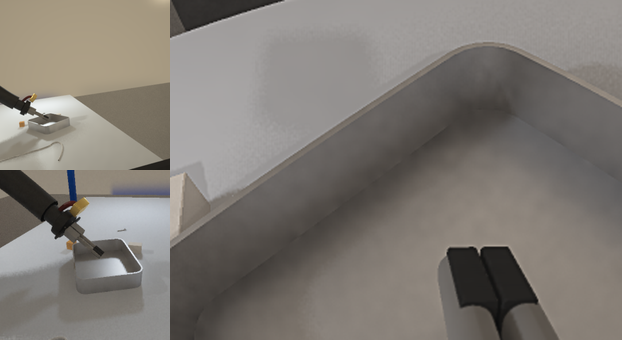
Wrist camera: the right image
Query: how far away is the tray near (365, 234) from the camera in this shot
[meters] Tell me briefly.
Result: Depth: 0.20m.
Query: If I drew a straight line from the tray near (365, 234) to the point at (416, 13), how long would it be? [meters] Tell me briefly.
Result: I'd say 0.20m.
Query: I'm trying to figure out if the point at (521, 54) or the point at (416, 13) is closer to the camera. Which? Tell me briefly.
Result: The point at (521, 54) is nearer.
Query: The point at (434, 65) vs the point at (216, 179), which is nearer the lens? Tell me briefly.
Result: The point at (434, 65), it seems.
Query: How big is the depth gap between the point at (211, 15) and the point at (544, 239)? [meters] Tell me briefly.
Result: 1.45m.
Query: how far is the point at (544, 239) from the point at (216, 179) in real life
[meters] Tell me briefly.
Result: Somewhere around 0.18m.
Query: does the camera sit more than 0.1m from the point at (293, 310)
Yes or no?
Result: yes
